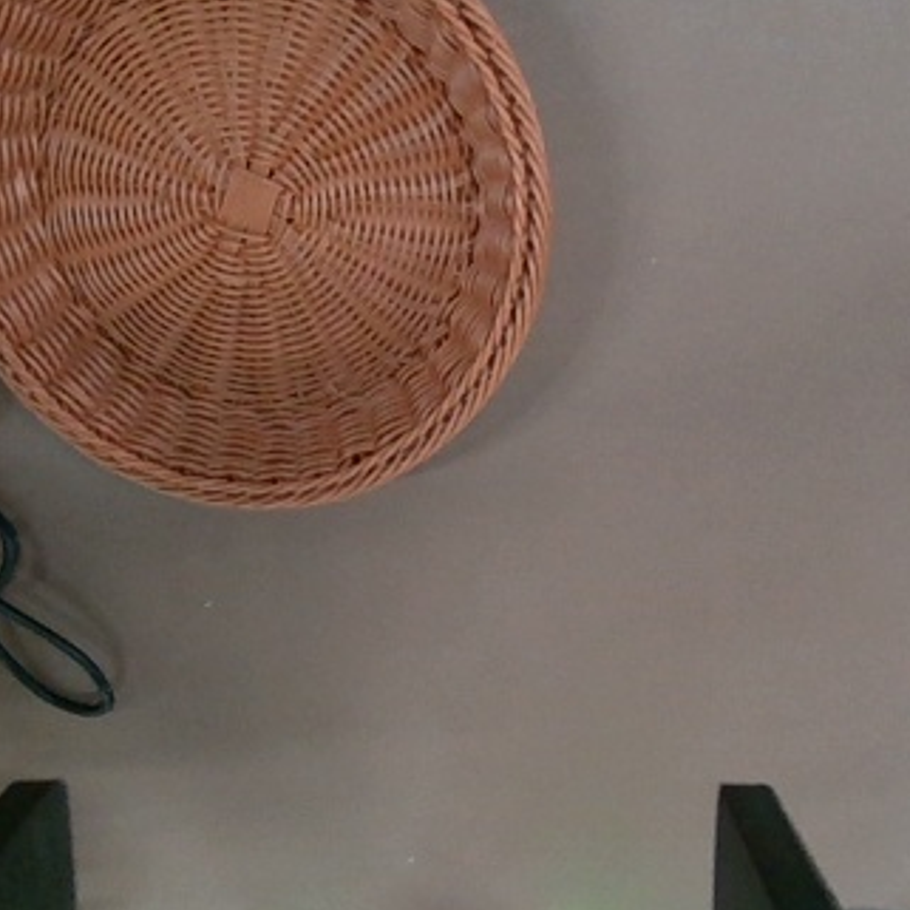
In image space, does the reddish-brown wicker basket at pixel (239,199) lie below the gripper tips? no
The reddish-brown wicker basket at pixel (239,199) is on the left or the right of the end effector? left
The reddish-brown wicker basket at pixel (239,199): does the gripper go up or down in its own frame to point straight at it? up
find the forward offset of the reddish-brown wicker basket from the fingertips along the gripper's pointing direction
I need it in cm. 40.2 cm
